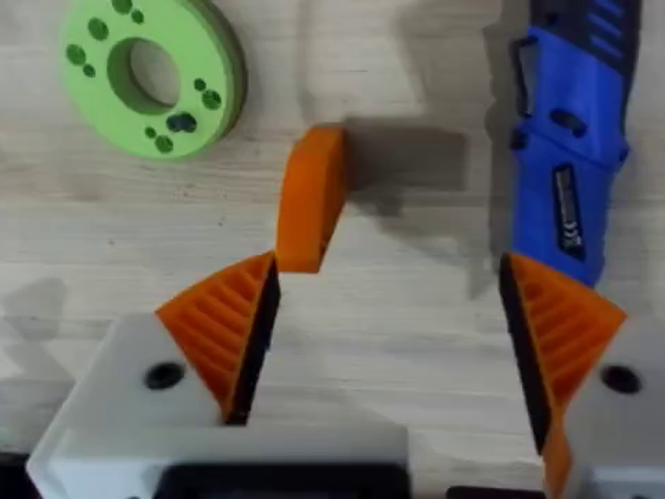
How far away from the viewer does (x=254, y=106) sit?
10.97 inches

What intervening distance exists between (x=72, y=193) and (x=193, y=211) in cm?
7.6

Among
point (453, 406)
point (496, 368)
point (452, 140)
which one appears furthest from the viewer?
point (453, 406)

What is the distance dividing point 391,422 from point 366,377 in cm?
4.6

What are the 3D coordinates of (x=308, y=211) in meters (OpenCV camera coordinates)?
(-0.010, -0.017, 0.223)

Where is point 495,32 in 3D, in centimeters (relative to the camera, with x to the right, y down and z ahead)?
(7.9, -10.6, 23.9)

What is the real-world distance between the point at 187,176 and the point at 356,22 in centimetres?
13.2

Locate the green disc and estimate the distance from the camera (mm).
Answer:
(151, 74), 279 mm

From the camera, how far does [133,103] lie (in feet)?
0.901

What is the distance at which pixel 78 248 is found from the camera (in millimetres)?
347

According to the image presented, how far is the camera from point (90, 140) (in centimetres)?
30.7

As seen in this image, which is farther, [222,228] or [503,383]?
[503,383]

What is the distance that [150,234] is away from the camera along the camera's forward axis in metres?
0.332

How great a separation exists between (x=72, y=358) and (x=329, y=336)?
199 mm

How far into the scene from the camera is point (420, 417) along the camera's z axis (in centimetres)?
37.1

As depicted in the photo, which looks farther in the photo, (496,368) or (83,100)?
(496,368)

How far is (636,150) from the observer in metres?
0.252

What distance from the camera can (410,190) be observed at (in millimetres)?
286
